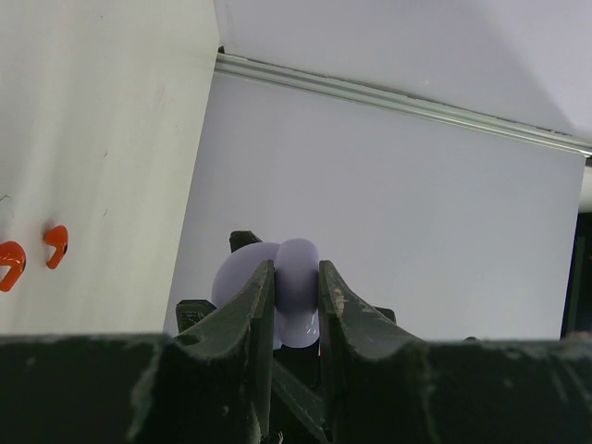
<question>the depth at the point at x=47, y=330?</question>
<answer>approximately 26.9 cm</answer>
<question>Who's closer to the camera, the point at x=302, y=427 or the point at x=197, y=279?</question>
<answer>the point at x=302, y=427</answer>
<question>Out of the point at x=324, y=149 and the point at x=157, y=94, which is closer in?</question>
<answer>the point at x=157, y=94</answer>
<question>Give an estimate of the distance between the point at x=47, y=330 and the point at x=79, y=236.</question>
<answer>approximately 7.5 cm</answer>
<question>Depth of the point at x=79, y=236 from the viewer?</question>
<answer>approximately 29.2 cm</answer>
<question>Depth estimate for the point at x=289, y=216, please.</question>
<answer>approximately 78.3 cm</answer>
